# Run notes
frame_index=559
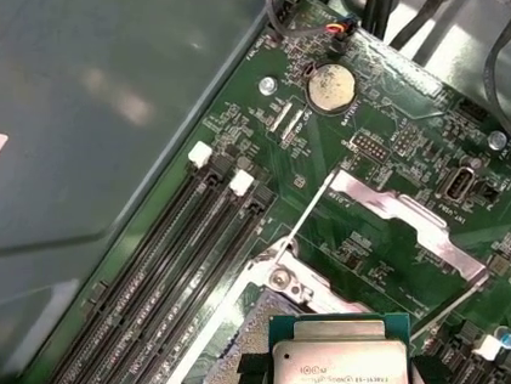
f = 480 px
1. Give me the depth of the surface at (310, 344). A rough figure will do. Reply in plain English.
The surface at (310, 344) is at a depth of 152 mm.
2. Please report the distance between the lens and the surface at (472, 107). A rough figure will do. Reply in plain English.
The distance from the camera to the surface at (472, 107) comes out to 193 mm.
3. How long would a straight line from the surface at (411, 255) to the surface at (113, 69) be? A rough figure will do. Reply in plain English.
The surface at (113, 69) lies at a distance from the surface at (411, 255) of about 137 mm.
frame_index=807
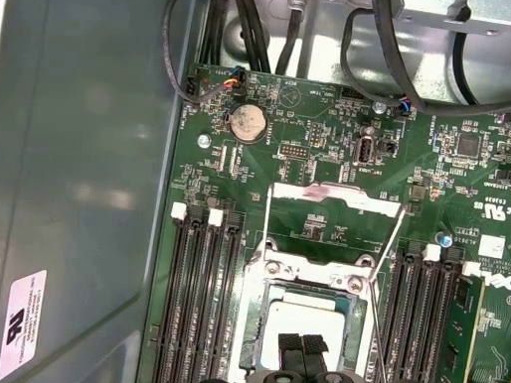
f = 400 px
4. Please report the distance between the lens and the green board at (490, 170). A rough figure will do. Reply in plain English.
Seen from the camera, the green board at (490, 170) lies at a depth of 211 mm.
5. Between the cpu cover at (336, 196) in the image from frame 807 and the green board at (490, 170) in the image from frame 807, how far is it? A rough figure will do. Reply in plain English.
Going straight from the green board at (490, 170) in the image from frame 807 to the cpu cover at (336, 196) in the image from frame 807 covers 86 mm.
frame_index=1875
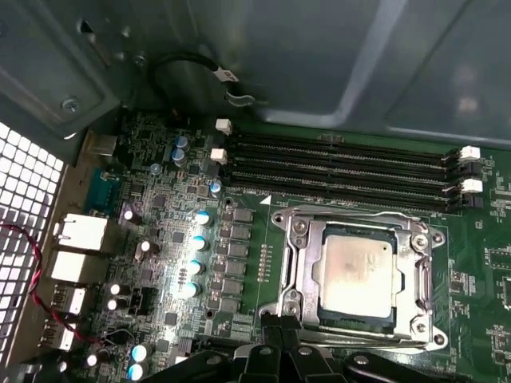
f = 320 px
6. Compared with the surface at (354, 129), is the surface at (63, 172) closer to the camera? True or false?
True
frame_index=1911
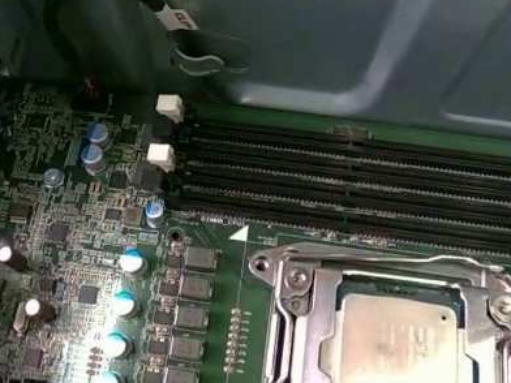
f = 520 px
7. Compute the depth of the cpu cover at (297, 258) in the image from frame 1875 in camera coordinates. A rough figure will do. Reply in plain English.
Seen from the camera, the cpu cover at (297, 258) in the image from frame 1875 lies at a depth of 180 mm.
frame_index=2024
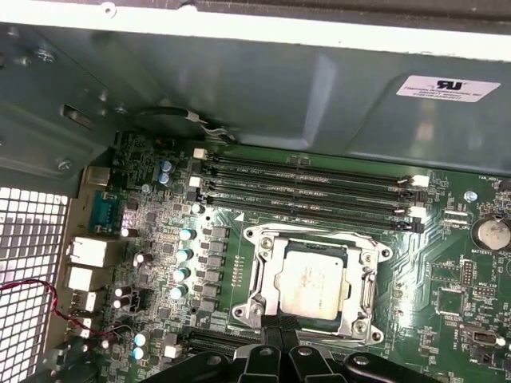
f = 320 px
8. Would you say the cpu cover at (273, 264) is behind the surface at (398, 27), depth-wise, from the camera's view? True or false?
True
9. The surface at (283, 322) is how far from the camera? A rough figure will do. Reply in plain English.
The z-distance from the camera to the surface at (283, 322) is 148 mm.
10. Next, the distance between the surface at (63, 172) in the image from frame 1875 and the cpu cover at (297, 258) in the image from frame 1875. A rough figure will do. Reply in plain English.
The distance separating the surface at (63, 172) in the image from frame 1875 and the cpu cover at (297, 258) in the image from frame 1875 is roughly 135 mm.
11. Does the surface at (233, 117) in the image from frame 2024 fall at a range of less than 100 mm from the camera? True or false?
False
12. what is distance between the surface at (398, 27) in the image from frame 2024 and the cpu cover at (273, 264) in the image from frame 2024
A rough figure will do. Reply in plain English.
The cpu cover at (273, 264) in the image from frame 2024 lies at a distance from the surface at (398, 27) in the image from frame 2024 of about 165 mm.
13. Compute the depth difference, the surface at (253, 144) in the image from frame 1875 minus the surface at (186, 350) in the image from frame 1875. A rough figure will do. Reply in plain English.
The camera's distance to the surface at (253, 144) in the image from frame 1875 is greater than its distance to the surface at (186, 350) in the image from frame 1875 by 49 mm.
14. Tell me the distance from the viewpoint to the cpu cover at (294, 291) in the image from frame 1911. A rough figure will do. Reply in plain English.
The cpu cover at (294, 291) in the image from frame 1911 is at a depth of 175 mm.
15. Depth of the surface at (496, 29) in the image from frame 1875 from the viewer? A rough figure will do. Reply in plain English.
Along the camera's viewing axis, the surface at (496, 29) in the image from frame 1875 is 121 mm out.
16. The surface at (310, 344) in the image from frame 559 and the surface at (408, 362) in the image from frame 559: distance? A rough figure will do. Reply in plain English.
The surface at (310, 344) in the image from frame 559 and the surface at (408, 362) in the image from frame 559 sit about 31 mm from each other.
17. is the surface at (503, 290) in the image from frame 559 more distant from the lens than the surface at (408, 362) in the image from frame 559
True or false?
True
